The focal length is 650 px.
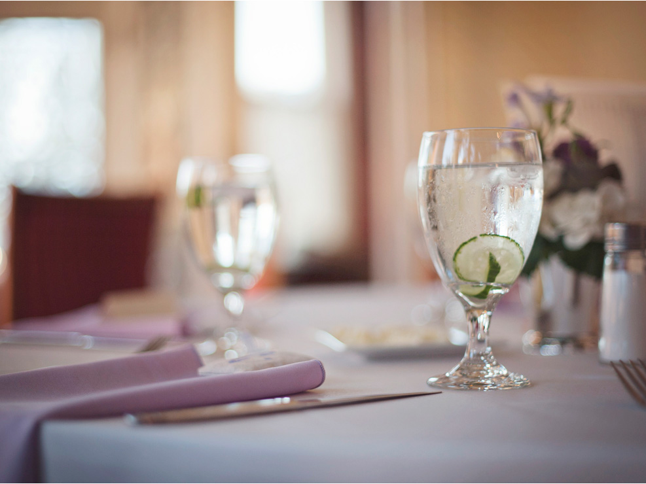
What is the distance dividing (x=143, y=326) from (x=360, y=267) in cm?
520

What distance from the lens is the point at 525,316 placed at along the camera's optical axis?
1.16 m

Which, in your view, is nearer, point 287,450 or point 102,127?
point 287,450

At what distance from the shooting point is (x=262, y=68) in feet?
16.9

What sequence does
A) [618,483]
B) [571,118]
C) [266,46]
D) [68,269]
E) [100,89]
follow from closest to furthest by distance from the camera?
[618,483]
[571,118]
[68,269]
[100,89]
[266,46]

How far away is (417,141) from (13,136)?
3.01 meters

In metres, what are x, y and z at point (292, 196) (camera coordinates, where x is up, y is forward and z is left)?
(0.39, 5.57, 0.26)

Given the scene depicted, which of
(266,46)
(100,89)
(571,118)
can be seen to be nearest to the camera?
(571,118)

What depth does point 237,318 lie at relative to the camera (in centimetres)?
83

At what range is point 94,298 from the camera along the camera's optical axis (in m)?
1.92

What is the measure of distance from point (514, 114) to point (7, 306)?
1.32 m

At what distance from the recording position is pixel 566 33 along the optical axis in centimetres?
477

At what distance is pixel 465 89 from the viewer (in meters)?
5.16

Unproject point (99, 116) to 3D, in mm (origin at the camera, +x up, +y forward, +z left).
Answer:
(837, 4301, 1487)

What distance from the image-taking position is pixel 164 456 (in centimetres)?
37

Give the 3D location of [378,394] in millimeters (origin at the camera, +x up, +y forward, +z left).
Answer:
(-116, 495, -43)

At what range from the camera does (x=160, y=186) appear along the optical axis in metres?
4.18

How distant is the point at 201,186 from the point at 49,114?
157 inches

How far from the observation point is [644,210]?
0.88m

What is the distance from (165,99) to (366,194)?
2.33 meters

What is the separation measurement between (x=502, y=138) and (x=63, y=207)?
1578 mm

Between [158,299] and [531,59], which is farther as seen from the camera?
[531,59]

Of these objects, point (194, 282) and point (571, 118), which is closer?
point (571, 118)
